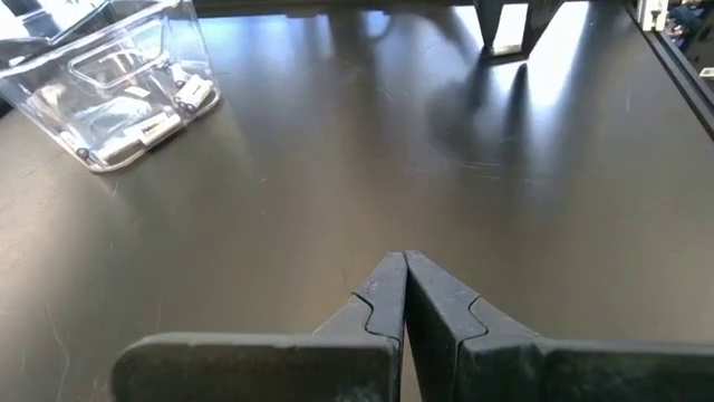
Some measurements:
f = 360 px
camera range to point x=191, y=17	31.7 cm.
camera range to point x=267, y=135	34.1 cm.
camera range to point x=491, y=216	25.7 cm.
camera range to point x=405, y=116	33.8 cm.
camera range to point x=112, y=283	25.3 cm.
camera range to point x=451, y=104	34.2 cm.
